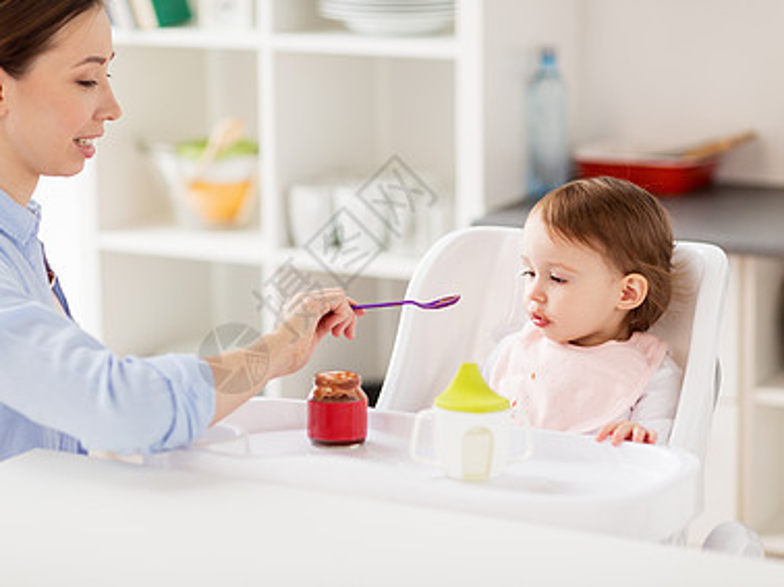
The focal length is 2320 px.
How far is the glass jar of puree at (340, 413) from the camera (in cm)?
247.0
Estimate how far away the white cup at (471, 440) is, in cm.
229.4
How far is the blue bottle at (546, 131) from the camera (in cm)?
365.4
